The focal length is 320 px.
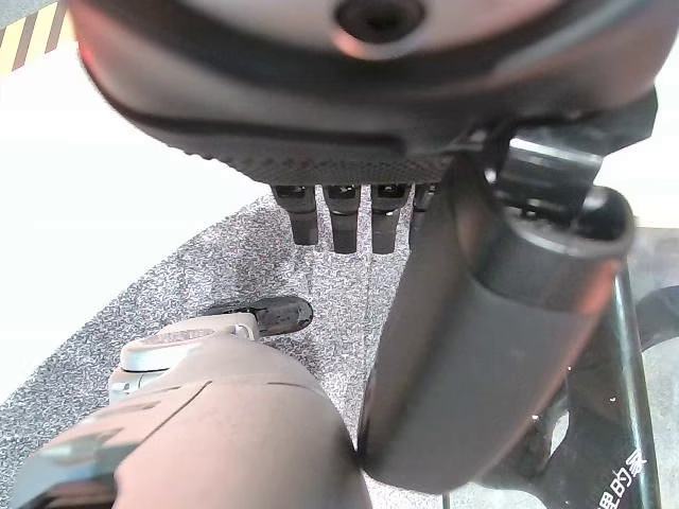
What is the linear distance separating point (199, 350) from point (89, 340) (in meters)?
0.463

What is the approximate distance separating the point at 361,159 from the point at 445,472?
8.4cm

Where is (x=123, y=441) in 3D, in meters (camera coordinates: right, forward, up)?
(-0.066, 0.091, -0.049)

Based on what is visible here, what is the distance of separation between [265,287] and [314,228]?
0.433m

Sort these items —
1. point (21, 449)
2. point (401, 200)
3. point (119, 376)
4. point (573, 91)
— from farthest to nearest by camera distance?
point (21, 449), point (119, 376), point (401, 200), point (573, 91)

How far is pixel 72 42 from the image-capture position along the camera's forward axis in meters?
0.522

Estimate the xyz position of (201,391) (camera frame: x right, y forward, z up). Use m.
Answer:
(-0.057, 0.117, -0.045)

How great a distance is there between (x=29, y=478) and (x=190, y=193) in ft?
1.741

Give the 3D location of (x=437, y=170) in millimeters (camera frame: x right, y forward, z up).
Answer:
(17, 70, 21)

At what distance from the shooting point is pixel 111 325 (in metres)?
0.508

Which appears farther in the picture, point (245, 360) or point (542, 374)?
point (245, 360)

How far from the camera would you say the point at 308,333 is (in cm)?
58.4

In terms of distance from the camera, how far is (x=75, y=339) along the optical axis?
1.629ft

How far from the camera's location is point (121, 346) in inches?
20.04

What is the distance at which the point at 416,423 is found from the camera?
7.8cm

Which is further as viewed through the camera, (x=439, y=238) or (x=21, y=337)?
(x=21, y=337)

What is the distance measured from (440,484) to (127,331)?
575 millimetres

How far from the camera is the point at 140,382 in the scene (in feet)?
0.652

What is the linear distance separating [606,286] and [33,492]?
14.8 cm

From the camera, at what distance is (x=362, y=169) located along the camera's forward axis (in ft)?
0.239

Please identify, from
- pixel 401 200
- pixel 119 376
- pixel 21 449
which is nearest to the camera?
pixel 401 200

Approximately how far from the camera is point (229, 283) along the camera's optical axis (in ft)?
1.820
